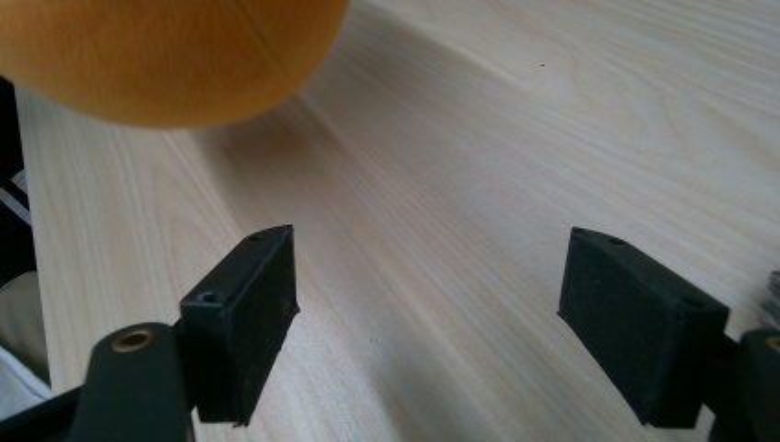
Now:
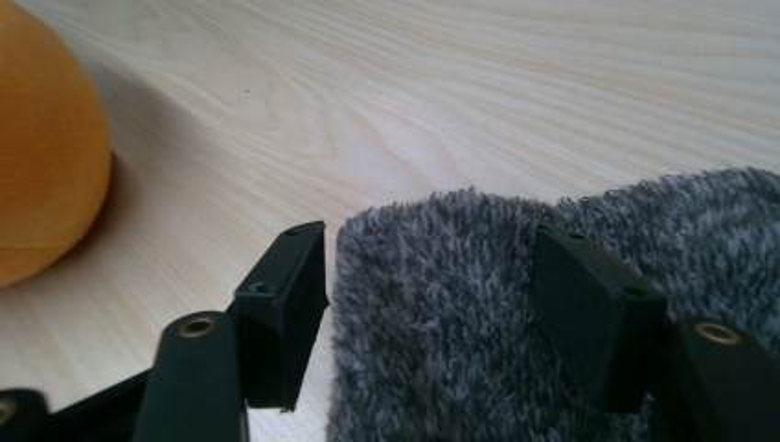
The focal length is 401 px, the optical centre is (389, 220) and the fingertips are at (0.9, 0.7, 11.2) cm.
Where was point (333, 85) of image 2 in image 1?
[666, 72]
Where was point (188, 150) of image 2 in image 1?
[474, 121]
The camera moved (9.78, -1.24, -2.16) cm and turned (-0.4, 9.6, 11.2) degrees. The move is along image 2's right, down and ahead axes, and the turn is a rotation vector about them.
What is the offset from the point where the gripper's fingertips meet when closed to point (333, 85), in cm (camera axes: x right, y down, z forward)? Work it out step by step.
In image 1: (666, 72)
Lens distortion: small
Corrected for the turn = (666, 72) rotated by (0.4, -9.6, -11.2) degrees = (547, 41)
Disparity in x = 547 − 333 = 214 px
Pixels from centre = 547 − 389 = 158 px
Depth = (focal length × move right − pixels from centre × move ahead) ÷ disparity = (401 × 9.78 − 158 × (-2.16)) ÷ 214 = (3921.78 − (-341.28)) ÷ 214 = 4263.06 ÷ 214 = 19.9 cm
Right of the camera = (x − centre x) × depth ÷ focal length = (333 − 389) × 19.9 ÷ 401 = -2.8 cm
Down from the camera = (y − centre y) × depth ÷ focal length = (85 − 220) × 19.9 ÷ 401 = -6.7 cm
Offset = (right, down, depth) − fingertips = (-2.8, -6.7, 19.9) − (0.9, 0.7, 11.2) = (-3.7, -7.4, 8.7) cm
Between the fingers? no
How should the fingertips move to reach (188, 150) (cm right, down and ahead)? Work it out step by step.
In image 1: (474, 121)
Lens distortion: small
Corrected for the turn = (474, 121) rotated by (0.4, -9.6, -11.2) degrees = (385, 112)
Disparity in x = 385 − 188 = 197 px
Pixels from centre = 385 − 389 = -4 px
Depth = (focal length × move right − pixels from centre × move ahead) ÷ disparity = (401 × 9.78 − (-4) × (-2.16)) ÷ 197 = (3921.78 − 8.64) ÷ 197 = 3913.14 ÷ 197 = 19.9 cm
Right of the camera = (x − centre x) × depth ÷ focal length = (188 − 389) × 19.9 ÷ 401 = -10.0 cm
Down from the camera = (y − centre y) × depth ÷ focal length = (150 − 220) × 19.9 ÷ 401 = -3.5 cm
Offset = (right, down, depth) − fingertips = (-10.0, -3.5, 19.9) − (0.9, 0.7, 11.2) = (-10.9, -4.2, 8.7) cm
Between the fingers? no
